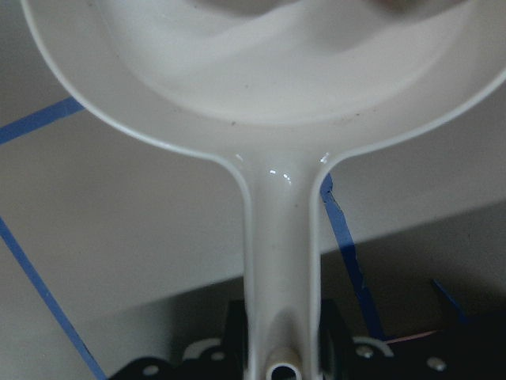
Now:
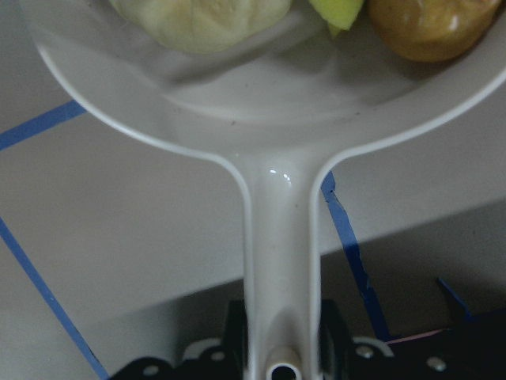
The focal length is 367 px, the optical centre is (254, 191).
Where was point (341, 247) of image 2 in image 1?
[337, 247]
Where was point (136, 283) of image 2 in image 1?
[132, 280]
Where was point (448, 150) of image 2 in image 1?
[445, 152]
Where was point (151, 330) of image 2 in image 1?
[146, 327]
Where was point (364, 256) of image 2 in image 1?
[360, 256]
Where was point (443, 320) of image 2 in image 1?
[437, 321]
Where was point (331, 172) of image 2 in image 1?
[329, 173]
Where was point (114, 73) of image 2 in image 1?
[114, 70]
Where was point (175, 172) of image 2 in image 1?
[174, 170]
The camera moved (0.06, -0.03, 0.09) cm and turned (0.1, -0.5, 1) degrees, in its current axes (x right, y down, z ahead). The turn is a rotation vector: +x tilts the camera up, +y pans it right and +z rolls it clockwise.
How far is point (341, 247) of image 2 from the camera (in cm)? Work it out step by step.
Match in image 1: (337, 247)
Lens distortion: small
Without the rotation = (337, 247) rotated by (-0.1, 0.5, -1) degrees = (341, 246)
Disparity in y = 246 − 247 = -1 px, too small to triangulate
Depth ≈ 24.7 cm
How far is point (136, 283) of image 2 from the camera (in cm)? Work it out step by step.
Match in image 1: (132, 280)
Lens distortion: small
Without the rotation = (132, 280) rotated by (-0.1, 0.5, -1) degrees = (137, 283)
Disparity in x = 137 − 136 = 1 px, too small to triangulate
Depth ≈ 27.7 cm
